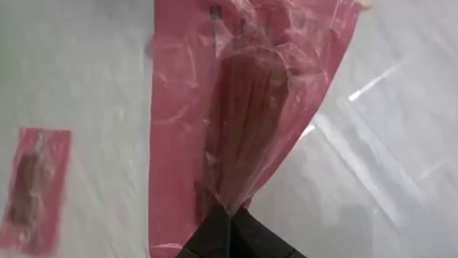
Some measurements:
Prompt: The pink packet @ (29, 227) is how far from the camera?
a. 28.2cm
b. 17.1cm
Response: a. 28.2cm

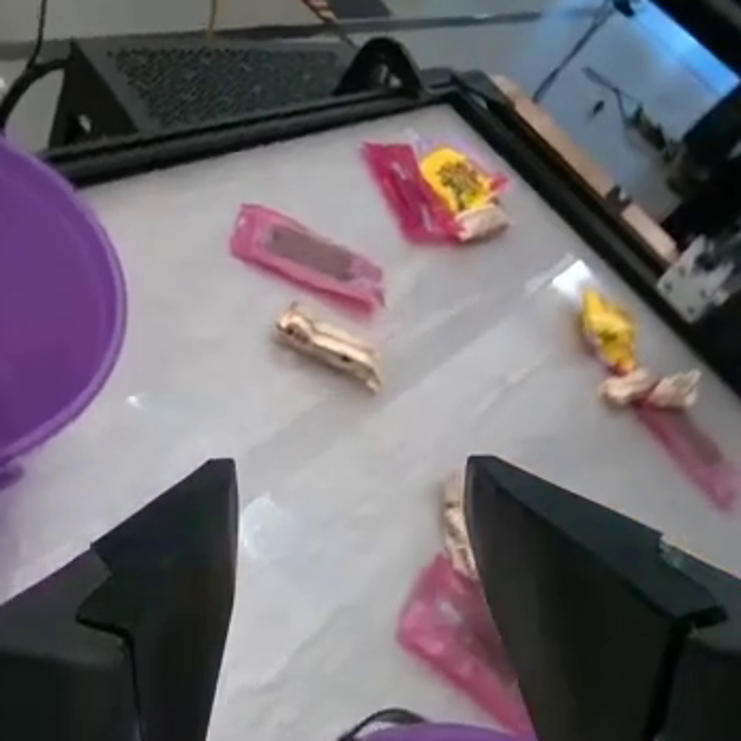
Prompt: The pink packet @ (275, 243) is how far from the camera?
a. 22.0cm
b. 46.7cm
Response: b. 46.7cm

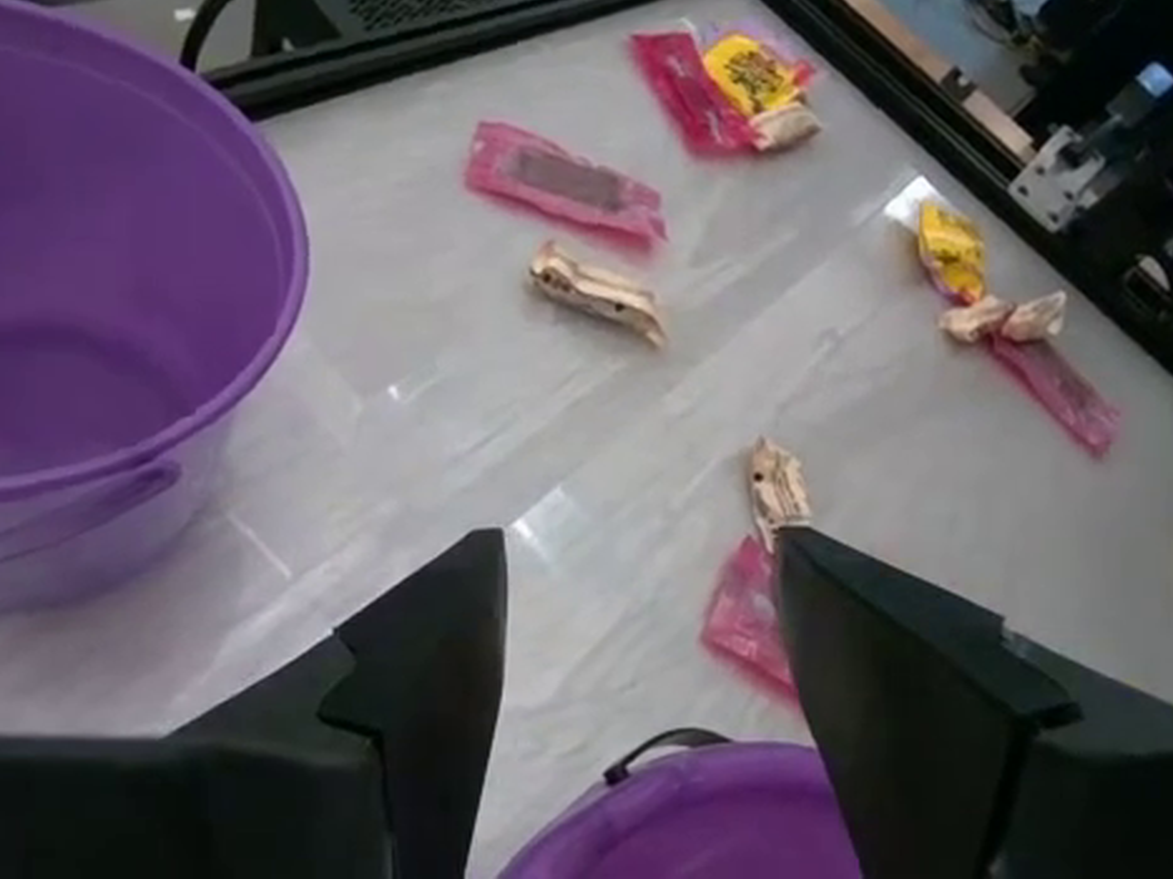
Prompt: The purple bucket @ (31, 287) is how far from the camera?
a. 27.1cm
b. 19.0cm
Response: a. 27.1cm

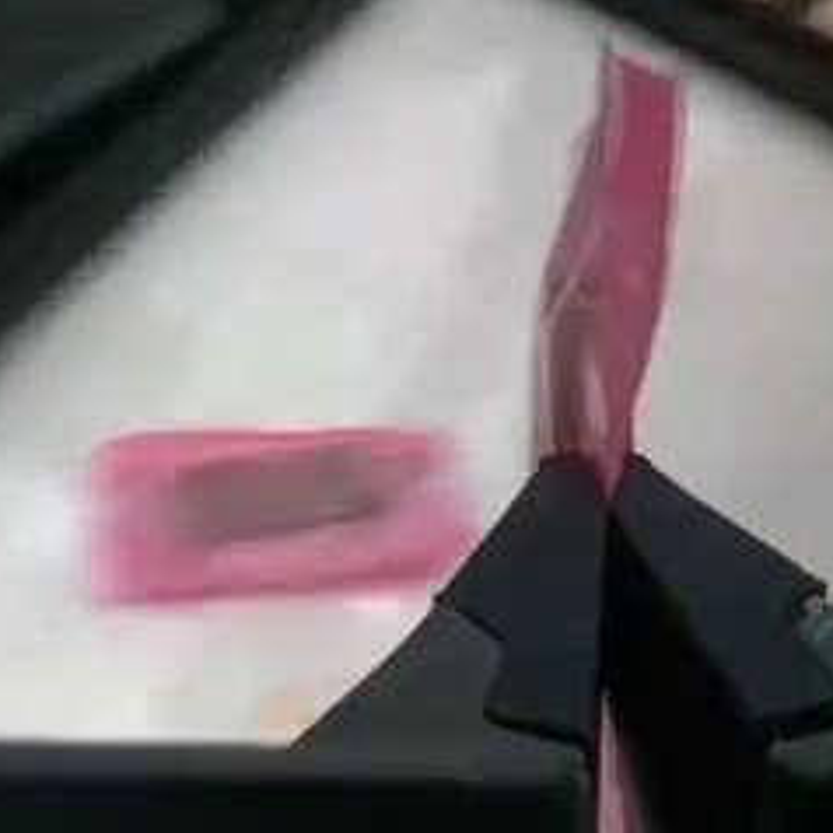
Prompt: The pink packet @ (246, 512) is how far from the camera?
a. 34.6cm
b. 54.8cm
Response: a. 34.6cm

